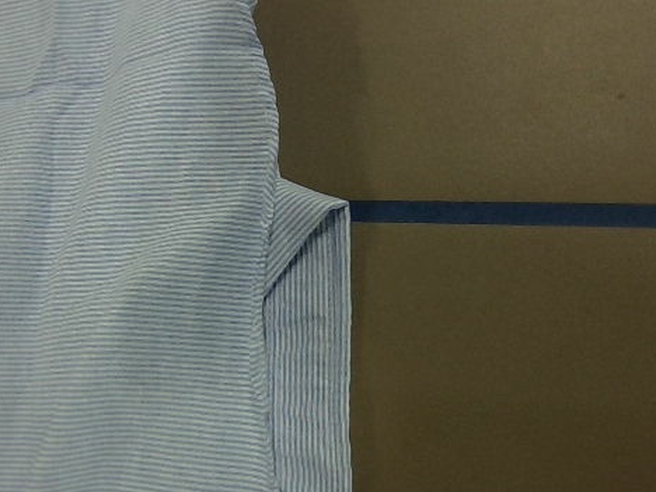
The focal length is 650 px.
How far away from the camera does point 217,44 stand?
0.29m

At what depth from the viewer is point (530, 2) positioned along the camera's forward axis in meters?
0.29

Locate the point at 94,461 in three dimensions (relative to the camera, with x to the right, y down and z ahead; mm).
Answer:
(-102, 94, 278)

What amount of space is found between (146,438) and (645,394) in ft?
0.68

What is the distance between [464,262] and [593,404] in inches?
3.00

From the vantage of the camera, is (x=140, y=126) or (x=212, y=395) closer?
(x=212, y=395)

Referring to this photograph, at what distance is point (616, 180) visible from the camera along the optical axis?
10.85 inches

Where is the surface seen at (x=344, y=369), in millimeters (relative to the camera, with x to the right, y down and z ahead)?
(7, 53, 278)

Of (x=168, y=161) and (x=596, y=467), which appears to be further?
(x=168, y=161)

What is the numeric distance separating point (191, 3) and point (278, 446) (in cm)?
20.4

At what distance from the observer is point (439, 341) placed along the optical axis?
27.5cm

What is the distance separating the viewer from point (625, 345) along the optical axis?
0.864 feet

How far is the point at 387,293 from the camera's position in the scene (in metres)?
0.28

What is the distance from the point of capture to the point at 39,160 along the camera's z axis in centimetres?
31.8

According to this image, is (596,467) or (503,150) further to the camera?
(503,150)

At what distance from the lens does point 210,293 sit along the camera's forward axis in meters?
0.28

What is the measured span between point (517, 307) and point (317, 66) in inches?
5.59

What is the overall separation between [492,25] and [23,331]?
25.7 centimetres

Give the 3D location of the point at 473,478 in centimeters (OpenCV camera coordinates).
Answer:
(5.9, 9.5, 26.3)

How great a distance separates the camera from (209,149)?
290mm

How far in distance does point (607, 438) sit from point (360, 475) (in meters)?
0.10
